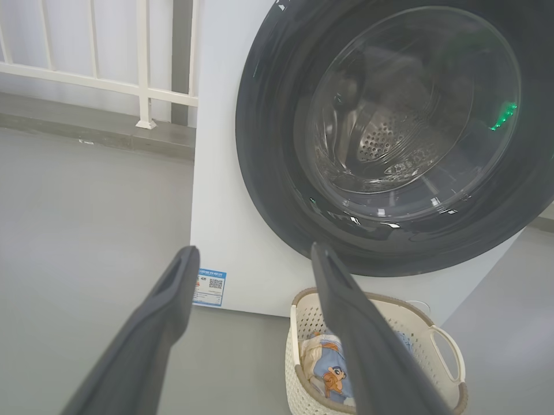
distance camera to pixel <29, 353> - 454 mm
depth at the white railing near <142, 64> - 1098 mm
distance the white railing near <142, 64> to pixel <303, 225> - 1042 mm
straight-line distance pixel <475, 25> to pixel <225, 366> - 651 mm
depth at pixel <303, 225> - 456 mm
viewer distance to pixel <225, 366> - 524 mm
